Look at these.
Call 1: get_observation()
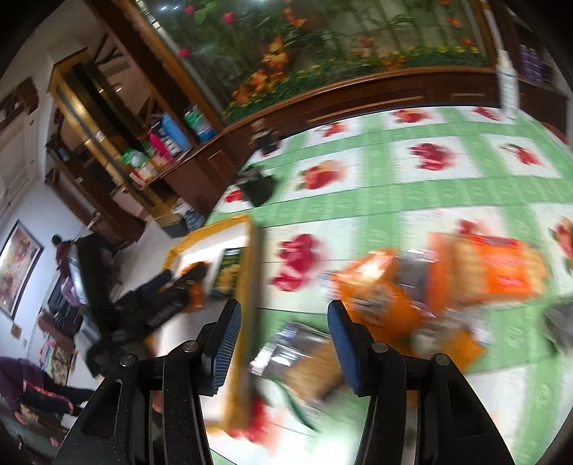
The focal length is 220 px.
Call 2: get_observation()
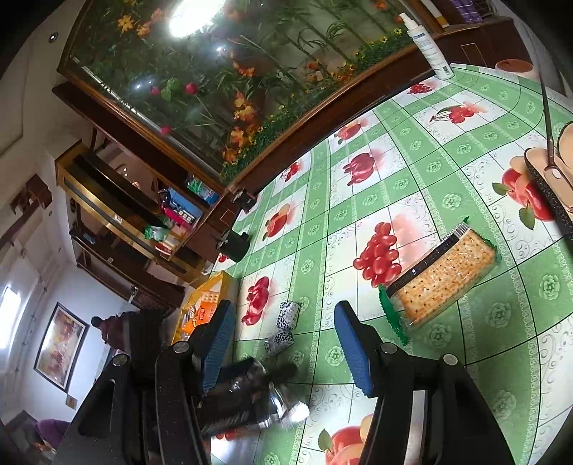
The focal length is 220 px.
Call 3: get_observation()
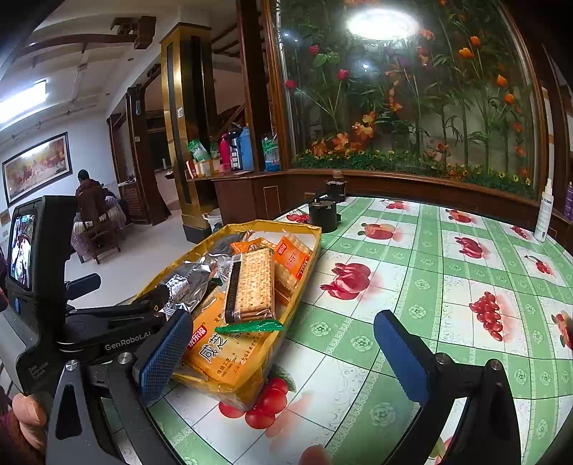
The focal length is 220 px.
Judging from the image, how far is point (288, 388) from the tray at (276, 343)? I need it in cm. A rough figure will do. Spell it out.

five centimetres

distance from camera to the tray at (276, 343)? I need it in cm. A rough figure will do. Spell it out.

seventeen centimetres

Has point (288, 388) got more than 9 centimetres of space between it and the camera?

yes

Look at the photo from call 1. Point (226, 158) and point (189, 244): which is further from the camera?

point (226, 158)

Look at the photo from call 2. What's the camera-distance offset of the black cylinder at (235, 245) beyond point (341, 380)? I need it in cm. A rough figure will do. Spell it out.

thirty-two centimetres

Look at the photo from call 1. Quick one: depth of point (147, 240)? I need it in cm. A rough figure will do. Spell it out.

two hundred ninety-one centimetres

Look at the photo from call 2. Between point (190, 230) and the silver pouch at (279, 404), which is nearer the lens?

the silver pouch at (279, 404)

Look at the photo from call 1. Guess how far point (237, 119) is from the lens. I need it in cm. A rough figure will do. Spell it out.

one hundred twenty-two centimetres

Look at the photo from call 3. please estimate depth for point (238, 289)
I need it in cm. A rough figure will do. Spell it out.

twenty centimetres

